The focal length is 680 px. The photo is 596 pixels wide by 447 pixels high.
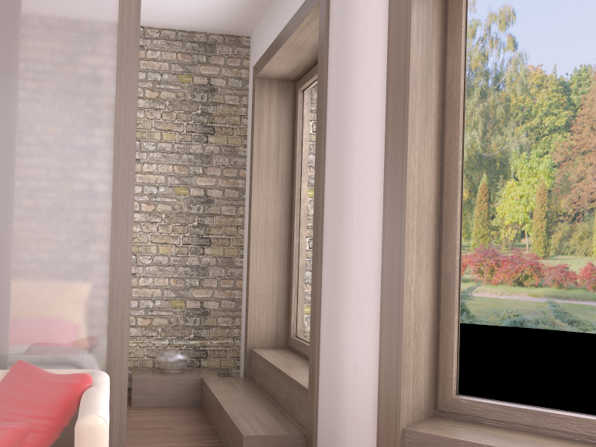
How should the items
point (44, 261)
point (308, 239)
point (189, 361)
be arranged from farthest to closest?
1. point (189, 361)
2. point (308, 239)
3. point (44, 261)

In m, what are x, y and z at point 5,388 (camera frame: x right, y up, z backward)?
(-1.15, -0.65, -2.60)

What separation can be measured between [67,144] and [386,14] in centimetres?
164

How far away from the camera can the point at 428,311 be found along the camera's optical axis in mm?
3413

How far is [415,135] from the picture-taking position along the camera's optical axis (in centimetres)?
329

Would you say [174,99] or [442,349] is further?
[174,99]

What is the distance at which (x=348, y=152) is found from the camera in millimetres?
3511

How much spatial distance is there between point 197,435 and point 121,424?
5.56 ft

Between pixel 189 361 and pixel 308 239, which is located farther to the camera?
pixel 189 361

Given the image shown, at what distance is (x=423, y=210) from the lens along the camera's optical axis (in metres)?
3.36

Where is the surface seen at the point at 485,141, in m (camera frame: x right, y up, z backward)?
(0.92, 0.40, -3.41)

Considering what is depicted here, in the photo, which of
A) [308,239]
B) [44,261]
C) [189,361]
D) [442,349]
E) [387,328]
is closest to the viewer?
[44,261]

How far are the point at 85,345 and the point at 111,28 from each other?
4.80 ft

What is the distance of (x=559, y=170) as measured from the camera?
10.5 feet

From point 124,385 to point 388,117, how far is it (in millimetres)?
1757

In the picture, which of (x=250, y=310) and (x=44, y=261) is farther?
(x=250, y=310)

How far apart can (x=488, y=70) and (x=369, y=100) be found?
1.98 feet

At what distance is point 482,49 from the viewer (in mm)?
3451

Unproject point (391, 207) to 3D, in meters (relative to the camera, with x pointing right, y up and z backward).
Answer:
(0.44, 0.07, -3.24)

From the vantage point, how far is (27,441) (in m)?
2.32

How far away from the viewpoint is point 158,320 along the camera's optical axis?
590 centimetres

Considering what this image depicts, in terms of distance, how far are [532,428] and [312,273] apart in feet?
4.61

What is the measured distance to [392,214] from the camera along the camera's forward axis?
127 inches
